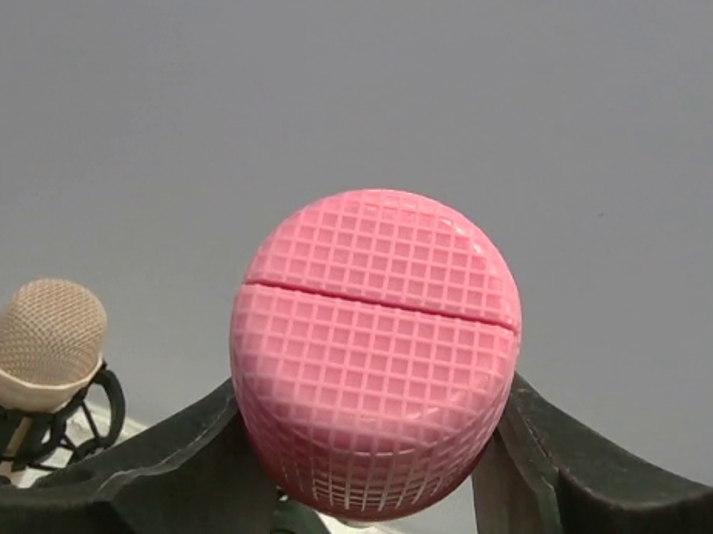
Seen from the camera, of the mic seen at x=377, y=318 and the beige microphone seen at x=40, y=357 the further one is the beige microphone.
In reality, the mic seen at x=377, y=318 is 40 mm wide.
